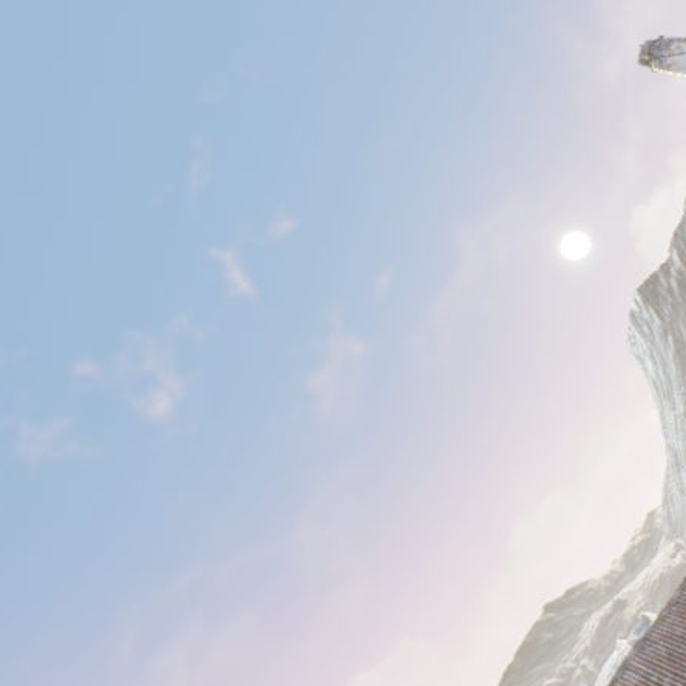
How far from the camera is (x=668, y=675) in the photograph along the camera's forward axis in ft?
52.0

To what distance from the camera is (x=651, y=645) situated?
1710 centimetres

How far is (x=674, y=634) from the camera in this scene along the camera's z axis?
16954 mm

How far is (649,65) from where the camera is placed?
11883 mm

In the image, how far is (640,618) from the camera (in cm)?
3349
